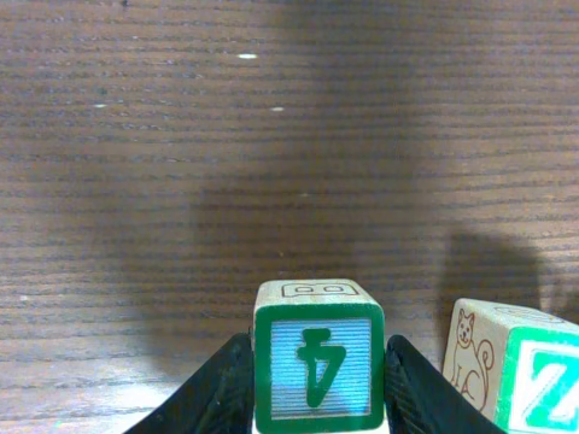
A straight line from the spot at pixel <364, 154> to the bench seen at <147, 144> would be 6 cm long.
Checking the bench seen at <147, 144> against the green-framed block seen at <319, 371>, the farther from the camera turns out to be the bench.
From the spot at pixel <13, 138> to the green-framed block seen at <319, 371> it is 11 cm.
